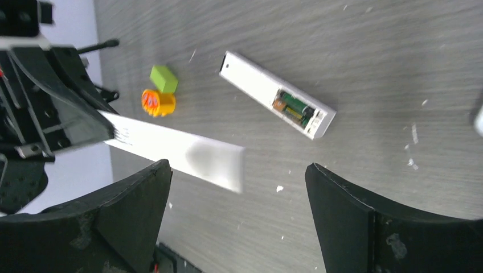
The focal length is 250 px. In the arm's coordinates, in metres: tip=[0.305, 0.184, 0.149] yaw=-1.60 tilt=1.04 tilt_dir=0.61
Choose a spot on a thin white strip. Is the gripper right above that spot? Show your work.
Thin white strip: at (208, 158)
Going straight down, the gripper lands at: (237, 165)
Error right in the picture: about -0.014 m
Error up in the picture: about 0.004 m
Picture right, in the arm's axes = (cos(yaw), sin(yaw)) = (cos(-1.60), sin(-1.60)) = (-0.029, -1.000)
Picture up, in the arm's axes = (-sin(yaw), cos(yaw)) = (1.000, -0.029)
Move = error right * picture right + error up * picture up = -0.014 * (-0.029, -1.000) + 0.004 * (1.000, -0.029) = (0.004, 0.014) m
Goal = tip + move = (0.305, 0.184) + (0.004, 0.014) = (0.309, 0.198) m
Length of the move = sqrt(0.004^2 + 0.014^2) = 0.015 m
Lined up (within 0.02 m)? 0.015 < 0.02, so yes
